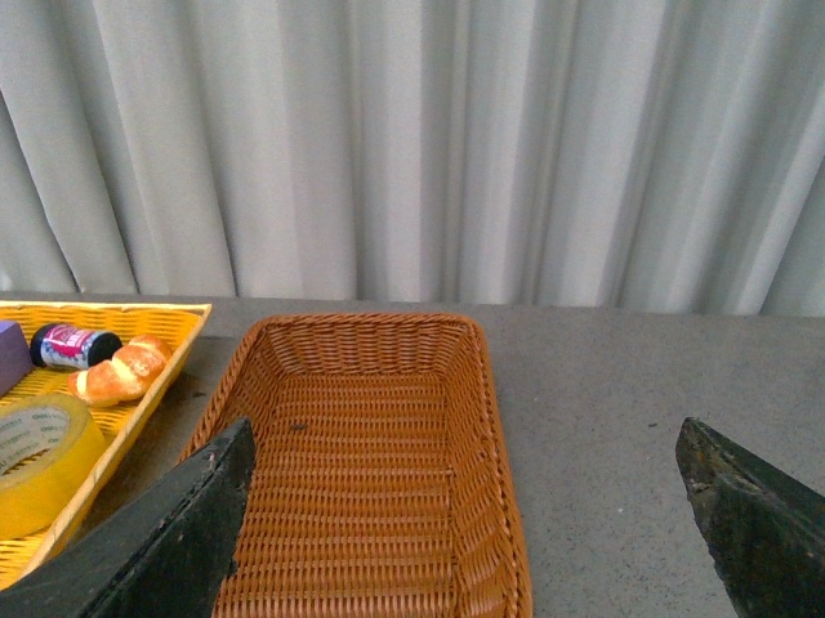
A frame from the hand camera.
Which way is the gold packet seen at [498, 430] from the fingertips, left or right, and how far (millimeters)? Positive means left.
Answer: no gold packet visible
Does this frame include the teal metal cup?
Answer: no
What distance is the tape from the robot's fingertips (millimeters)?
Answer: 404
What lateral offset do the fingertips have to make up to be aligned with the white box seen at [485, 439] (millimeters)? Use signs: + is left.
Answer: white box not visible
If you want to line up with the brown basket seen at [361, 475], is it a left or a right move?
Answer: left
